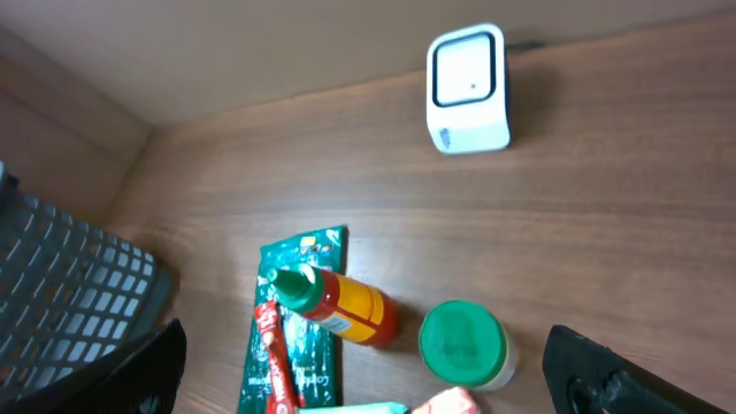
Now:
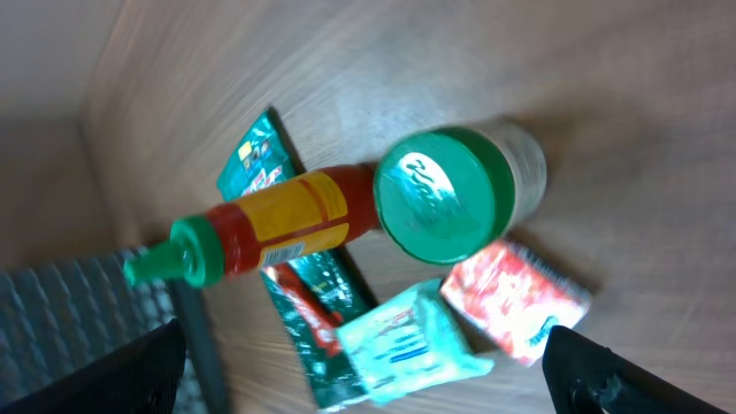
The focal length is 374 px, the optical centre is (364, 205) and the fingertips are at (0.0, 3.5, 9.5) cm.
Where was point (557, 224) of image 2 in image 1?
[507, 406]
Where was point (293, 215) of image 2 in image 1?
[358, 304]
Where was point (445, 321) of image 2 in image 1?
out of view
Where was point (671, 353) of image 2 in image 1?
out of view
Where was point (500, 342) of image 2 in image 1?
out of view
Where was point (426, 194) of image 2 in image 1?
[457, 335]
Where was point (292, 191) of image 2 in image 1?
[362, 289]
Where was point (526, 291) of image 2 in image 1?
out of view
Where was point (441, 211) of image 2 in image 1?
[461, 349]
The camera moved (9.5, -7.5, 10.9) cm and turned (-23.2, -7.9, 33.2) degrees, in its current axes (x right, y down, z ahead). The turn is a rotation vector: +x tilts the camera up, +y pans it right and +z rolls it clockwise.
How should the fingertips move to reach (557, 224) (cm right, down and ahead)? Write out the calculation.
In image 1: (507, 406)
Lens distortion: small
With the camera's turn undone = (507, 406) rotated by (23.2, 7.9, -33.2) degrees = (600, 133)
Disparity in y = 133 − 224 = -91 px
Pixels from centre = 133 − 205 = -72 px
Depth = (focal length × move down − pixels from centre × move ahead) / disparity = (374 × (-7.5) − (-72) × 10.9) / (-91) = (-2805 − (-784.8)) / (-91) = -2020.2 / (-91) = 22.2 cm
Right of the camera = (x − centre x) × depth / focal length = (557 − 364) × 22.2 / 374 = 11.5 cm
Down from the camera = (y − centre y) × depth / focal length = (224 − 205) × 22.2 / 374 = 1.1 cm
From the fingertips = (right, down, depth) − fingertips = (11.5, 1.1, 22.2) − (0.0, 3.5, 9.5) = (11.5, -2.4, 12.7) cm
Between the fingers? no
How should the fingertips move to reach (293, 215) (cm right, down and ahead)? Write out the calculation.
In image 1: (358, 304)
Lens distortion: small
With the camera's turn undone = (358, 304) rotated by (23.2, 7.9, -33.2) degrees = (419, 131)
Disparity in x = 419 − 293 = 126 px
Pixels from centre = 419 − 364 = 55 px
Depth = (focal length × move right − pixels from centre × move ahead) / disparity = (374 × 9.5 − 55 × 10.9) / 126 = (3553 − 599.5) / 126 = 2953.5 / 126 = 23.4 cm
Right of the camera = (x − centre x) × depth / focal length = (293 − 364) × 23.4 / 374 = -4.4 cm
Down from the camera = (y − centre y) × depth / focal length = (215 − 205) × 23.4 / 374 = 0.6 cm
From the fingertips = (right, down, depth) − fingertips = (-4.4, 0.6, 23.4) − (0.0, 3.5, 9.5) = (-4.4, -2.9, 13.9) cm
Between the fingers? no
